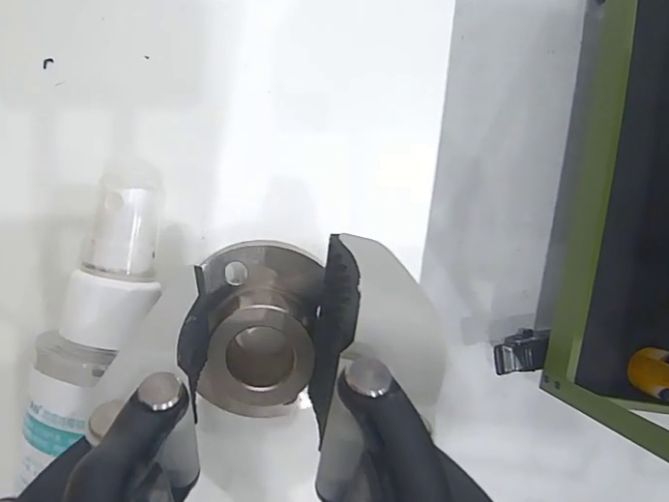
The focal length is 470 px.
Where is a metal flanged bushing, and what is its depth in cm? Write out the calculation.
Location: (263, 285)
Opposite edges: (257, 416), (263, 243)
Apparent span = √((263 − 257)² + (416 − 243)²) = 173 px
Real span ≈ 4.6 cm
Depth = focal length × real span ÷ apparent span = 470 × 4.6 ÷ 173 = 12.5 cm
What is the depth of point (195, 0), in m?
0.146
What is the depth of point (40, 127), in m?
0.152
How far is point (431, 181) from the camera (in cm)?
14.5
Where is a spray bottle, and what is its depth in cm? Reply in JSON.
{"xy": [113, 289], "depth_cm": 14.5}
